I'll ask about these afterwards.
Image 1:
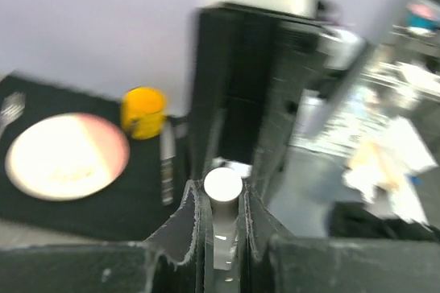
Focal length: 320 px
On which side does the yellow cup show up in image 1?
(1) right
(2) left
2
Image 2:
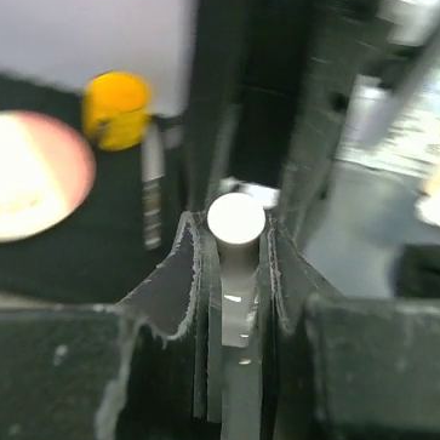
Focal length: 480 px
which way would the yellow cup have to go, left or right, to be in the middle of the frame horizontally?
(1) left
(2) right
2
